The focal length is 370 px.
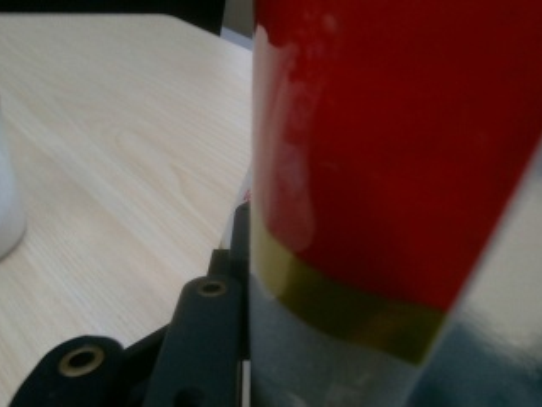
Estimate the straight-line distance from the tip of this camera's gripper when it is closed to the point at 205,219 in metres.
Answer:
0.153

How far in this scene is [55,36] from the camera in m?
0.483

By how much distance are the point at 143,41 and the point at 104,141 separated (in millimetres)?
308

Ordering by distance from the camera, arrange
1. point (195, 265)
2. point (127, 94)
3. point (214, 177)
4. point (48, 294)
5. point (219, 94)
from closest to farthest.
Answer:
point (48, 294), point (195, 265), point (214, 177), point (127, 94), point (219, 94)

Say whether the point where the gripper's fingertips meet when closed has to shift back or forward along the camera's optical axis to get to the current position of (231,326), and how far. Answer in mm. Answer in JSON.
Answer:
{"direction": "back", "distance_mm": 50}

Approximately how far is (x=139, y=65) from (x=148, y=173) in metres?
0.248

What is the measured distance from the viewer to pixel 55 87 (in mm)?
368

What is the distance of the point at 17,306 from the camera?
17.4 cm

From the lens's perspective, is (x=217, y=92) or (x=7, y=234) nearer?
(x=7, y=234)

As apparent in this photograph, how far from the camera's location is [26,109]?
32.3 centimetres

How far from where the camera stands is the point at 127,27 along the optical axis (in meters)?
0.580

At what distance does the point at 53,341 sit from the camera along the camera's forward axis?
0.164 meters

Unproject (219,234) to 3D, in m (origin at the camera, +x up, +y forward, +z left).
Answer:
(-0.021, 0.247, 0.035)

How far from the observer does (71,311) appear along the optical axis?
7.02 inches

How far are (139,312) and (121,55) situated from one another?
408 mm

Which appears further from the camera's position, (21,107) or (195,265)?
(21,107)

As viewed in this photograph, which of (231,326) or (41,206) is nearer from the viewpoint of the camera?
(231,326)

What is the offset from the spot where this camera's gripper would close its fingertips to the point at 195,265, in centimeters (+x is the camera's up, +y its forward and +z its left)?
(-3.1, 10.8, 5.0)

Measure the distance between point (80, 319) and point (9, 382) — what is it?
0.037m

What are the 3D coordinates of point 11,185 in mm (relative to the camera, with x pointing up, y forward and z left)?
(9, 189, 138)

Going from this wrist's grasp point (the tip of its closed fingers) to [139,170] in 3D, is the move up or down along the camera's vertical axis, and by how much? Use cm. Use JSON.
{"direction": "up", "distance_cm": 3.2}

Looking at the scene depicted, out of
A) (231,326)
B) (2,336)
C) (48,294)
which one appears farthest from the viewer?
(48,294)

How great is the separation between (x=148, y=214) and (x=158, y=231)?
0.72 inches

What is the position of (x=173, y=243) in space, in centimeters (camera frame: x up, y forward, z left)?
(-2.5, 23.2, 6.2)

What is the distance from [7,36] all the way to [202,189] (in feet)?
1.242

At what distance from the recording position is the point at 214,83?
18.36 inches

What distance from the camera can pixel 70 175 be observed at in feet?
0.861
